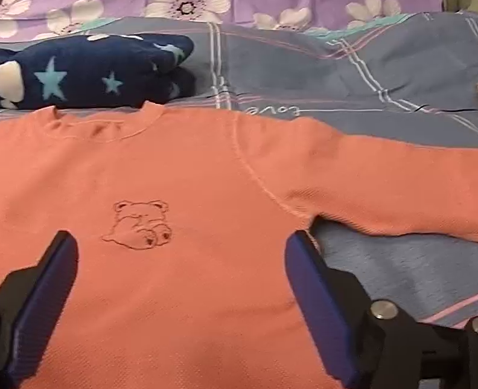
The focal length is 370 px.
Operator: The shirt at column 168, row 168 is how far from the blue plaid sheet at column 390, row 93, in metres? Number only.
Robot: 0.480
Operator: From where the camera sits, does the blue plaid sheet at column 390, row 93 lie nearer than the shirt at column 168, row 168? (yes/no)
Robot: no
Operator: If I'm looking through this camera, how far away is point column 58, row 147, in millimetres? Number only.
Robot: 331
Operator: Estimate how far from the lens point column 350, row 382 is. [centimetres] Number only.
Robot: 6.5
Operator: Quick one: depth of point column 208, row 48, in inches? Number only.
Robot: 25.1
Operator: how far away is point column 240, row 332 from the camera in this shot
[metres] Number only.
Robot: 0.204
